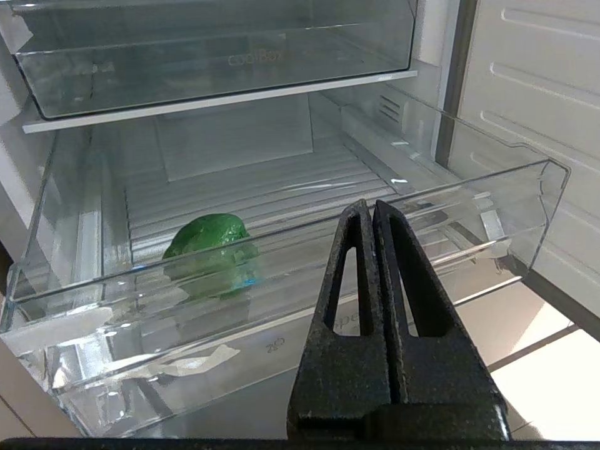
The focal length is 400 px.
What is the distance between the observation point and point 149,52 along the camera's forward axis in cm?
39.8

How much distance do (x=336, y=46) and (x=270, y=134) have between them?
176 millimetres

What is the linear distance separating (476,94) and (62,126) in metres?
0.42

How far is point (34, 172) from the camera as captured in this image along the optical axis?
0.41 meters

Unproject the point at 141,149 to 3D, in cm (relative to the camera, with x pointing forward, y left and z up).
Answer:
(55.6, 21.0, 10.1)

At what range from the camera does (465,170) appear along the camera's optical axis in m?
0.44

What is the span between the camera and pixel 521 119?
14.88 inches

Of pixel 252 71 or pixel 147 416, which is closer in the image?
pixel 147 416

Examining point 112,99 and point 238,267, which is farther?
point 112,99

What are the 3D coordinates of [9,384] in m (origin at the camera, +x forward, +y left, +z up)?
(0.507, 0.345, -0.191)

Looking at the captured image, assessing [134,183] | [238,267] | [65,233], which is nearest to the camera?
[238,267]

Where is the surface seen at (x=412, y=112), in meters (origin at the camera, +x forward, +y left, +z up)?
(0.502, -0.144, 0.144)

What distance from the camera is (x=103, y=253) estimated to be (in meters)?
0.40

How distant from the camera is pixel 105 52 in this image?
1.272ft

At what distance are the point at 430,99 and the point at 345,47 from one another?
0.12 metres

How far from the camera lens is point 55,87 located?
0.38 metres

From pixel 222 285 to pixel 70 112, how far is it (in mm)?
258

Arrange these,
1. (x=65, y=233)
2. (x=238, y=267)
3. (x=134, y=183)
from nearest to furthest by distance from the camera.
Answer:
(x=238, y=267) < (x=65, y=233) < (x=134, y=183)

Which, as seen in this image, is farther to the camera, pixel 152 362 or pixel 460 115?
pixel 460 115

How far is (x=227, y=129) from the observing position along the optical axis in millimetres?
570

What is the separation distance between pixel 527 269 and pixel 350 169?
0.27 m

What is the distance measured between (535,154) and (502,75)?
0.09 metres

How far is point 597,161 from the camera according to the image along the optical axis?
32.2 cm
